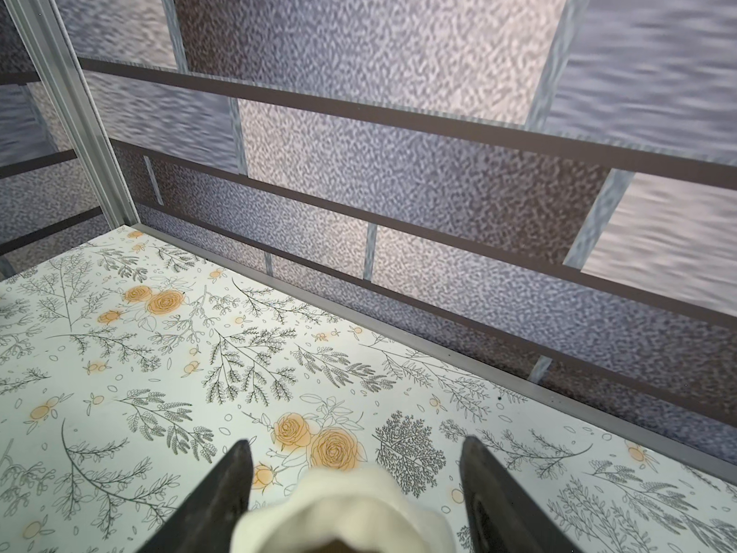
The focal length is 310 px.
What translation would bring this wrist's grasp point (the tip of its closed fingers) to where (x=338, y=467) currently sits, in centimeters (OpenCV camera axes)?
(-1.9, 8.7, 14.4)

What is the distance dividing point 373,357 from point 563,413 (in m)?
0.180

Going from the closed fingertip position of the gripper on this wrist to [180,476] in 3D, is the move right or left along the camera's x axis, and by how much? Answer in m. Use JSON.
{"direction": "left", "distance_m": 0.136}

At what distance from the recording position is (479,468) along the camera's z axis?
84mm

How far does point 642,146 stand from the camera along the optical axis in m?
0.218

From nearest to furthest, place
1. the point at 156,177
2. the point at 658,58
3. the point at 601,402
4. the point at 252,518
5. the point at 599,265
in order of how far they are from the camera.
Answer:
the point at 252,518 → the point at 658,58 → the point at 599,265 → the point at 601,402 → the point at 156,177

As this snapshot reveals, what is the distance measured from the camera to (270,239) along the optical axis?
0.405 meters

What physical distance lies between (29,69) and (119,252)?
23.0 centimetres

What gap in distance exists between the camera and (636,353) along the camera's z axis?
0.286m

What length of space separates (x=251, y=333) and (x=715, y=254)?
15.42 inches

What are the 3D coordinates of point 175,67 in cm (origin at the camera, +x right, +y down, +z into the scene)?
(-21.3, -21.5, 33.1)

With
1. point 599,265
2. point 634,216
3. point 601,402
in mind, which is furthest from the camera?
point 601,402

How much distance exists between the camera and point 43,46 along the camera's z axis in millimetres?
355

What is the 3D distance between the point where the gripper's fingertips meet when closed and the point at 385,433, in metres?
0.184

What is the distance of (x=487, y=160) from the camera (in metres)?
0.258

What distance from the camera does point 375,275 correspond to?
36.3 cm

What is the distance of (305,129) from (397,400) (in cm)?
26.1

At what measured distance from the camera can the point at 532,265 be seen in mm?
285

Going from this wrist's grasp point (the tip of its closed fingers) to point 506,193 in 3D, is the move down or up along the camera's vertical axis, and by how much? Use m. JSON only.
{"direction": "up", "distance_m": 0.116}

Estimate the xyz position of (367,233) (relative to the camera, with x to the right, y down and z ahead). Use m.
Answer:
(-0.002, -0.043, 0.340)

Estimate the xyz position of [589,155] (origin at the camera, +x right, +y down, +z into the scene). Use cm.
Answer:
(15.8, -8.1, 23.1)

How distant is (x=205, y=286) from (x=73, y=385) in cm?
15.2

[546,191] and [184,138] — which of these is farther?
[184,138]

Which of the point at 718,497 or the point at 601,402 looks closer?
the point at 718,497

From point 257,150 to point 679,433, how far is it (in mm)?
497

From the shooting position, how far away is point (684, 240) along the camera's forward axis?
233mm

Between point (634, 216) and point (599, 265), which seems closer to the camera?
point (634, 216)
